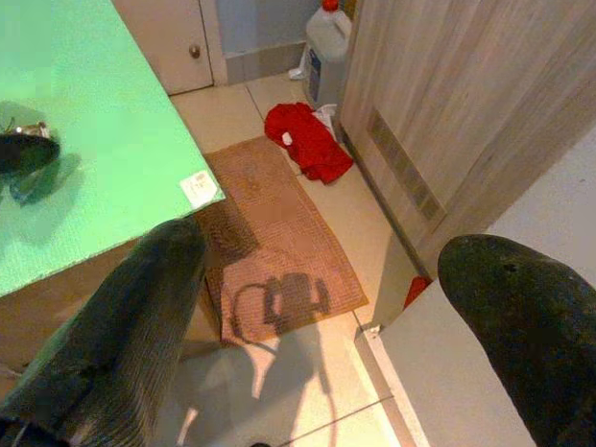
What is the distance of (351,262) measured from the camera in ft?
2.94

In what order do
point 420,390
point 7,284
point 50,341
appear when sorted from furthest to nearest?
point 420,390, point 7,284, point 50,341

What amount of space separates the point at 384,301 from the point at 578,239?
0.59m

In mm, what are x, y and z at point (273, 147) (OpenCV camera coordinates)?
(-68, -204, 1033)

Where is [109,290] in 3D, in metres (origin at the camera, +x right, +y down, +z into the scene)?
(-0.033, 0.012, 0.067)

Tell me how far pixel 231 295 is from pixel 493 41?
25.73 inches

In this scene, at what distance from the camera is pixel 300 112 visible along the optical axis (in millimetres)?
1031

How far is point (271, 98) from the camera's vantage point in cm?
111.2

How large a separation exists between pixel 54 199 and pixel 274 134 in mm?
781

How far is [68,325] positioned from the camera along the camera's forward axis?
2.45 inches

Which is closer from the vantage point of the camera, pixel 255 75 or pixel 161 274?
pixel 161 274

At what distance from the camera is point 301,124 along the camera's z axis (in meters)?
1.01

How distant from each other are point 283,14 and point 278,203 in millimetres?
514

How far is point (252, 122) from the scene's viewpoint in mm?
1067

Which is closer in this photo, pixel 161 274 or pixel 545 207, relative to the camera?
pixel 161 274

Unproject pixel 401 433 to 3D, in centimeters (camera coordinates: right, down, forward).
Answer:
(18.8, 38.2, 70.9)

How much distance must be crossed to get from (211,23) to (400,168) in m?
0.61

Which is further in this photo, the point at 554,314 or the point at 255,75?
the point at 255,75

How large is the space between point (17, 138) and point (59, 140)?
0.117 feet

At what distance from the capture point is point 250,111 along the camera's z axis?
1088mm

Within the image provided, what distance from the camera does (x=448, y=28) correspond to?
0.54 meters

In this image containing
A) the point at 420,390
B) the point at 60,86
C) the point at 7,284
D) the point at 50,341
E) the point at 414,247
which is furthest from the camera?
the point at 414,247

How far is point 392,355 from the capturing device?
691 millimetres
